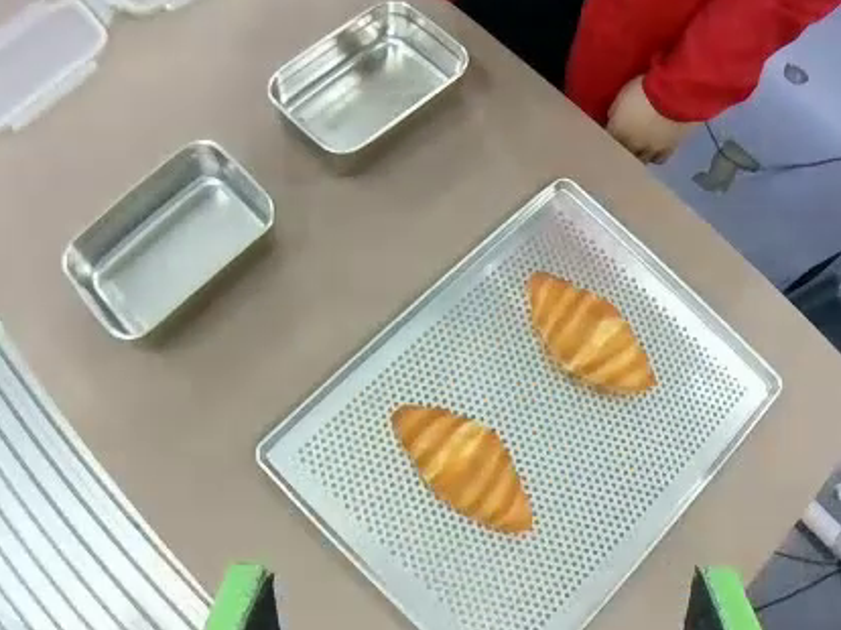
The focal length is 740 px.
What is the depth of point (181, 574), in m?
0.706
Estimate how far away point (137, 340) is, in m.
0.580
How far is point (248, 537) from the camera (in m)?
0.599
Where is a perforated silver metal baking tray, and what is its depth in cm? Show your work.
Location: (612, 466)
Opposite edges: (406, 310), (648, 551)
Span in the image = sqrt((648 - 406)^2 + (551 - 310)^2) = 342 px
Real span: about 30.8 cm
Depth = focal length * real span / span in the image = 740 * 30.8 / 342 = 66.6 cm
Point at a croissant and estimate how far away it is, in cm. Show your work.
Location: (590, 342)
Opposite edges: (529, 279), (641, 391)
Span in the image = sqrt((641 - 529)^2 + (391 - 279)^2) = 158 px
Real span: about 14.3 cm
Depth = focal length * real span / span in the image = 740 * 14.3 / 158 = 67.0 cm
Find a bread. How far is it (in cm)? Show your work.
Location: (464, 460)
Opposite edges: (430, 407), (507, 534)
Span in the image = sqrt((507 - 430)^2 + (534 - 407)^2) = 149 px
Real span: about 12.4 cm
Depth = focal length * real span / span in the image = 740 * 12.4 / 149 = 61.6 cm
